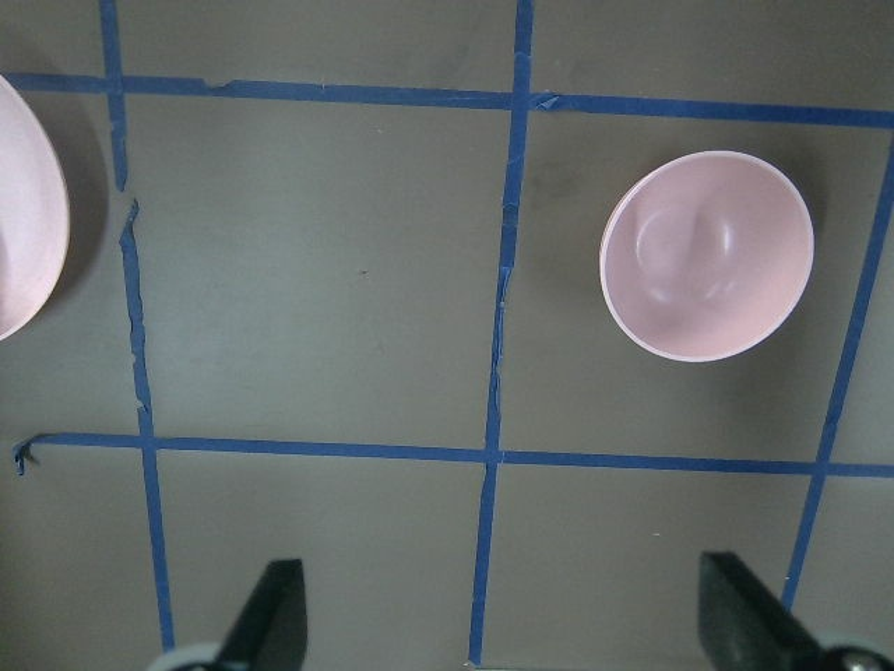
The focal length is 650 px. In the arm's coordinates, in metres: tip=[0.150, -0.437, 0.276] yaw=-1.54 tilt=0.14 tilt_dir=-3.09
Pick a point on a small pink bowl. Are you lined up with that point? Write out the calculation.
Small pink bowl: pixel (706, 255)
Where the gripper would land: (468, 325)
Offset right in the image ≈ 0.150 m
Offset up in the image ≈ 0.043 m
Image right, in the arm's axes = (cos(yaw), sin(yaw)) = (cos(-1.54), sin(-1.54)) = (0.031, -1.000)
Image up, in the arm's axes = (-sin(yaw), cos(yaw)) = (1.000, 0.031)
Move = offset right · image right + offset up · image up = 0.150 · (0.031, -1.000) + 0.043 · (1.000, 0.031) = (0.048, -0.149) m
Goal = tip + move = (0.150, -0.437) + (0.048, -0.149) = (0.198, -0.586) m
Length of the move = √(0.048² + (-0.149)²) = 0.157 m
Lined up (within 0.02 m)? 0.157 ≥ 0.02, so no
